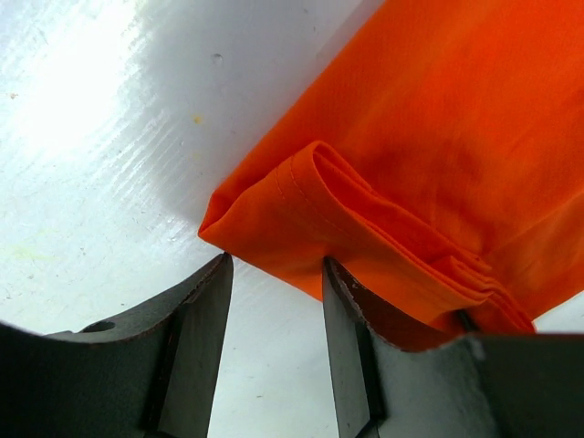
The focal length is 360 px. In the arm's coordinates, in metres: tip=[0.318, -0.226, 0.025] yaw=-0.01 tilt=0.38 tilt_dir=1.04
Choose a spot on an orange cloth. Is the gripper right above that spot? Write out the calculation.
Orange cloth: at (424, 166)
Where the gripper would land: (275, 261)
Gap right in the picture ≈ 0.065 m
Gap up in the picture ≈ 0.036 m
Picture right, in the arm's axes = (cos(yaw), sin(yaw)) = (cos(-0.01), sin(-0.01)) = (1.000, -0.010)
Picture up, in the arm's axes = (-sin(yaw), cos(yaw)) = (0.010, 1.000)
Move = gap right · picture right + gap up · picture up = 0.065 · (1.000, -0.010) + 0.036 · (0.010, 1.000) = (0.065, 0.035) m
Goal = tip + move = (0.318, -0.226) + (0.065, 0.035) = (0.383, -0.191) m
Length of the move = √(0.065² + 0.035²) = 0.074 m
Lined up (within 0.02 m)? 0.074 ≥ 0.02, so no
